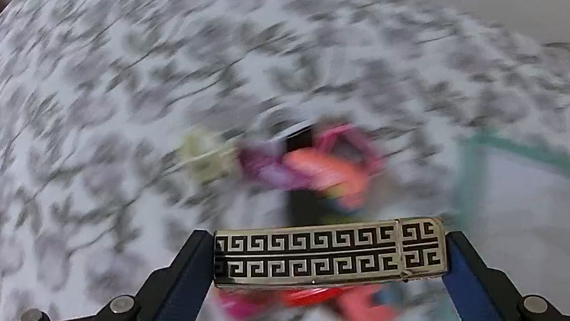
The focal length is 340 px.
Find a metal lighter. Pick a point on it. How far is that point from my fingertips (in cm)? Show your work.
Where the fingertips would meet: pixel (324, 234), depth ≈ 13.1 cm
Metal lighter: pixel (330, 253), depth ≈ 10.9 cm
Ahead = object depth - fingertip depth = 10.9 - 13.1 = -2.2 cm
Right of the fingertips ≈ 0.2 cm
Down from the fingertips ≈ 0.1 cm
Straight-line distance = √(ahead² + right² + down²) = √((-2.2)² + 0.2² + 0.1²) = 2.2 cm
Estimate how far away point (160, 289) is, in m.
0.08
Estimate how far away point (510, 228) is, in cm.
29.7
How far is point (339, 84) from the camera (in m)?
0.36
